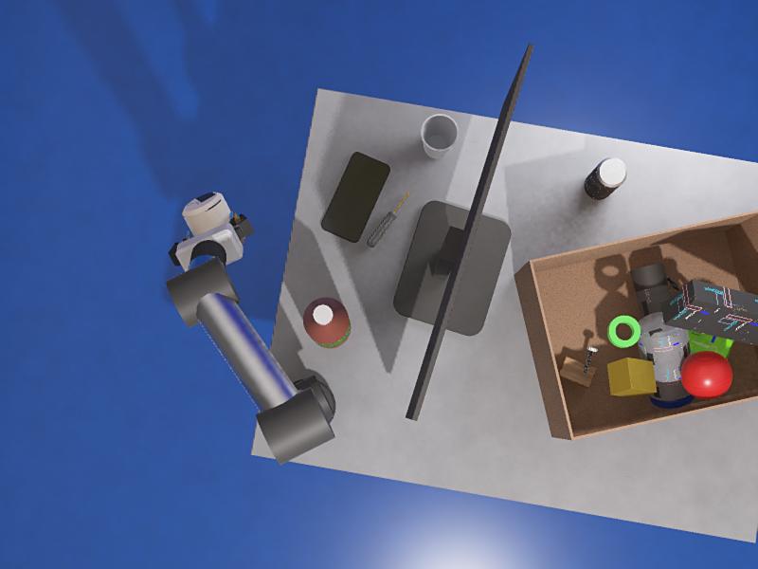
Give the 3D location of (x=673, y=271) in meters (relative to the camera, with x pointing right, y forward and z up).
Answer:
(0.536, 2.176, 0.023)

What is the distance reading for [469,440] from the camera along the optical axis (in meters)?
2.146

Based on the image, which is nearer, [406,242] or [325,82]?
[406,242]

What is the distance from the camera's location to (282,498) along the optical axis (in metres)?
2.806

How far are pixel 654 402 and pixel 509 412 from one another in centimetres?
25.8

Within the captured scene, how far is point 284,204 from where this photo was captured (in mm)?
2878

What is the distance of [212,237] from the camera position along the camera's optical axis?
71.78 inches

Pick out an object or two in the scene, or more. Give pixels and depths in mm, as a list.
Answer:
- screwdriver (384, 226): 2168 mm
- cup (439, 135): 2198 mm

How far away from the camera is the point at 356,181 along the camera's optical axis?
7.169ft

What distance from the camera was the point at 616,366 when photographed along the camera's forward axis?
199.4 centimetres

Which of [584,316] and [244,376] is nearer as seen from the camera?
[244,376]

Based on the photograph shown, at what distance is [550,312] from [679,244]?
0.270 meters

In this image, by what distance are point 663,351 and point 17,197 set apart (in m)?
1.643

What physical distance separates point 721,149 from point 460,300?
106.5cm

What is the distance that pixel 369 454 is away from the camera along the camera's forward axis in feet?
7.028

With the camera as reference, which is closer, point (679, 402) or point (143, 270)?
point (679, 402)

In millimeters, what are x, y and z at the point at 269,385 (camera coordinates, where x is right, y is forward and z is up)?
(-146, 1592, -135)

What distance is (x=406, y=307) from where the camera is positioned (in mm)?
2160
